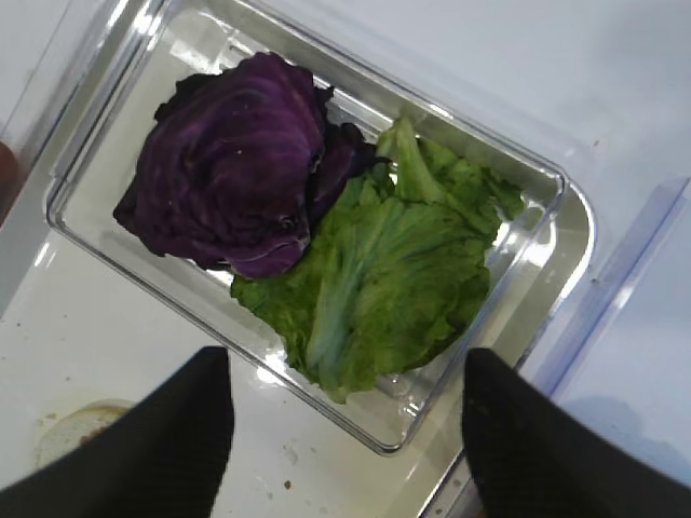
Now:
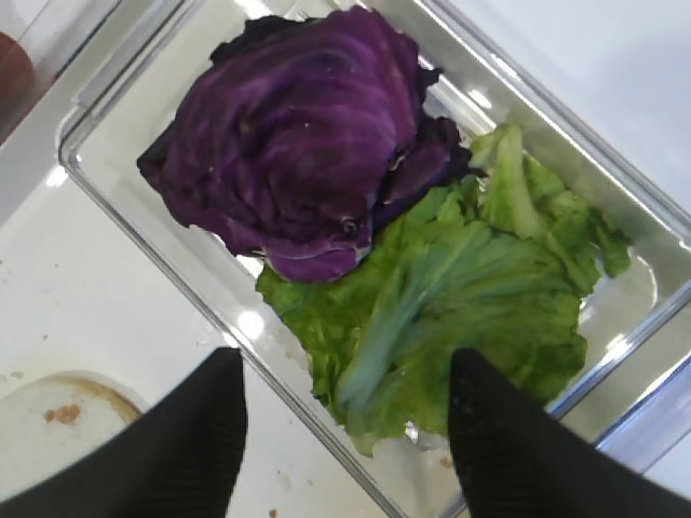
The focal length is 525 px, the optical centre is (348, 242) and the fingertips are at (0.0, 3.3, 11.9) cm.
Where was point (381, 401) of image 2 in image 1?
[347, 360]
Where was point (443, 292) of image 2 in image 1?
[376, 261]
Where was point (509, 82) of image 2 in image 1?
[390, 87]
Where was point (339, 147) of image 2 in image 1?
[267, 163]
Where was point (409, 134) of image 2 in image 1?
[318, 141]
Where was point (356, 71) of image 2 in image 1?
[267, 102]
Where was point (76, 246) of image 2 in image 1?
[78, 295]
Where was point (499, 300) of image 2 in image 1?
[421, 256]
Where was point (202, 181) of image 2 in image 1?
[166, 216]
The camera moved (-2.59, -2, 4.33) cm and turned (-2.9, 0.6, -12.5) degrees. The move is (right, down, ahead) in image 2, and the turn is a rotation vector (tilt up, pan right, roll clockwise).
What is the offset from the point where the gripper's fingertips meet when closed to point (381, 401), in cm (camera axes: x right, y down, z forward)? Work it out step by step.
In image 1: (347, 360)
Lens distortion: small
Without the rotation = (347, 360) rotated by (2.9, -0.6, 12.5) degrees = (319, 329)
Shift in y = 329 - 401 = -72 px
Pixels from centre = 329 - 242 = 87 px
Depth = (focal length * move down - pixels from centre * move ahead) / shift = (525 * (-2) - 87 * 4.33) / (-72) = (-1050 - 376.71) / (-72) = -1426.71 / (-72) = 19.8 cm
Right of the camera = (x - centre x) * depth / focal length = (381 - 348) * 19.8 / 525 = 1.2 cm
Down from the camera = (y - centre y) * depth / focal length = (401 - 242) * 19.8 / 525 = 6.0 cm
Offset = (right, down, depth) - fingertips = (1.2, 6.0, 19.8) - (0.0, 3.3, 11.9) = (1.2, 2.7, 7.9) cm
Between the fingers? no
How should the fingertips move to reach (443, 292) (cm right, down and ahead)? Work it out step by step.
In image 1: (376, 261)
Lens distortion: small
Without the rotation = (376, 261) rotated by (2.9, -0.6, 12.5) degrees = (369, 240)
Shift in x = 369 - 443 = -74 px
Pixels from centre = 369 - 348 = 21 px
Depth = (focal length * move right - pixels from centre * move ahead) / shift = (525 * (-2.59) - 21 * 4.33) / (-74) = (-1359.75 - 90.93) / (-74) = -1450.68 / (-74) = 19.6 cm
Right of the camera = (x - centre x) * depth / focal length = (443 - 348) * 19.6 / 525 = 3.5 cm
Down from the camera = (y - centre y) * depth / focal length = (292 - 242) * 19.6 / 525 = 1.9 cm
Offset = (right, down, depth) - fingertips = (3.5, 1.9, 19.6) - (0.0, 3.3, 11.9) = (3.5, -1.4, 7.7) cm
Between the fingers? no
